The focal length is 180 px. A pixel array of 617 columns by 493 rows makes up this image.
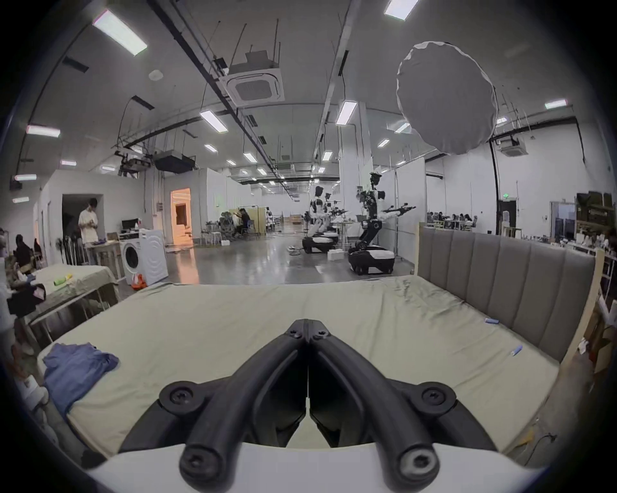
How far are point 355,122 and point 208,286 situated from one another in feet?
22.974

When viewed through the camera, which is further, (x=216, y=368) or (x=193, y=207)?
(x=193, y=207)

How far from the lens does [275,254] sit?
14.360 feet

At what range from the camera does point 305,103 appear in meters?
5.326

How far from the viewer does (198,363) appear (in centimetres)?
41.5

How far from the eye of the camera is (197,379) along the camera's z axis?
13.91 inches

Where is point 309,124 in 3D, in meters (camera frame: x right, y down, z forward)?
(0.052, -5.161, 6.594)

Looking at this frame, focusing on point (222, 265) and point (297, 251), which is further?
point (297, 251)

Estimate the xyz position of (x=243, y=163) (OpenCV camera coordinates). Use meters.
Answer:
(-3.102, -3.982, 7.768)

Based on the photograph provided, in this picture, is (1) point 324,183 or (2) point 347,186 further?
(1) point 324,183

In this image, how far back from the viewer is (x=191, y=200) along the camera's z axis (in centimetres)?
636.8

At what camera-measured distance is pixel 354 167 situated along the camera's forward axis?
592.0cm

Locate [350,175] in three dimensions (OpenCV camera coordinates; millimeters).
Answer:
(1471, -2503, 5985)

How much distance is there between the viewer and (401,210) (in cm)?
237.3

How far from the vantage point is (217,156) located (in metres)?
7.492

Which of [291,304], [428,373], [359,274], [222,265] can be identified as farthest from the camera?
[222,265]

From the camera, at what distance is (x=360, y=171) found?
19.526ft

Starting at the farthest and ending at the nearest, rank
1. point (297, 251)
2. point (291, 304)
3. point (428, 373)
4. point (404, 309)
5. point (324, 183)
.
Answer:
point (324, 183) > point (297, 251) > point (291, 304) > point (404, 309) > point (428, 373)

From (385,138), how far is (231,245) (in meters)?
8.183

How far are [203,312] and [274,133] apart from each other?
855.4 centimetres

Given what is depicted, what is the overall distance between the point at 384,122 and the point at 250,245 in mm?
7312

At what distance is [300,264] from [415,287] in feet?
8.515

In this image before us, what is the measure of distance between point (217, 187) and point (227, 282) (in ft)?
19.750
